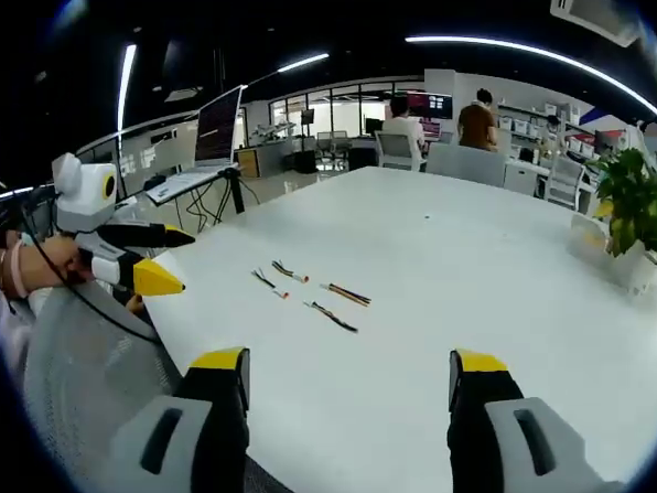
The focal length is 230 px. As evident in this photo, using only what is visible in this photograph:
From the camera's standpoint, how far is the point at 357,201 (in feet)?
2.339

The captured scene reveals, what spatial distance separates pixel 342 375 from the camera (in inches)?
8.63

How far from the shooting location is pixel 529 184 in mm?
2020

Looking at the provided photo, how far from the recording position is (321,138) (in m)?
5.364

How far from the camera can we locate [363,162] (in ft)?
14.904

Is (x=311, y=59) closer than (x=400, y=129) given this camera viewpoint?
No

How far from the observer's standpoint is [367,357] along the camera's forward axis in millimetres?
237

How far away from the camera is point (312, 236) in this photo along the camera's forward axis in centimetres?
51.5

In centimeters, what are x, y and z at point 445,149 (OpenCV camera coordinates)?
(71.2, -60.5, 121.8)

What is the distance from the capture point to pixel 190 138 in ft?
14.899

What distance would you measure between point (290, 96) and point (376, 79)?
2390mm

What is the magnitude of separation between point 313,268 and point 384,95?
240.96 inches

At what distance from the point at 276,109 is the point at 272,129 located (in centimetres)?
118.5

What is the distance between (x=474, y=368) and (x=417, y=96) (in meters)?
5.043

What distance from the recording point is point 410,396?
0.611ft

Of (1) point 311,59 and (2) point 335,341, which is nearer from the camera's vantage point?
(2) point 335,341

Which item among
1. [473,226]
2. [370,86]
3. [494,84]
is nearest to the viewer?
[473,226]

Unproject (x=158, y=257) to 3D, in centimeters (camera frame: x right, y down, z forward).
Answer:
(-44.5, 2.5, 49.0)

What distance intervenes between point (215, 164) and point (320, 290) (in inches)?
22.89

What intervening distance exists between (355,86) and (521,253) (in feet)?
20.560

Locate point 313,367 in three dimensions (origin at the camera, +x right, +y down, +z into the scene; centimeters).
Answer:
(-1.8, 13.2, 23.1)

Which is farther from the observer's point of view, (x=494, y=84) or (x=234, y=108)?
(x=494, y=84)

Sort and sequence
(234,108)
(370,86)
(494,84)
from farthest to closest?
1. (370,86)
2. (494,84)
3. (234,108)
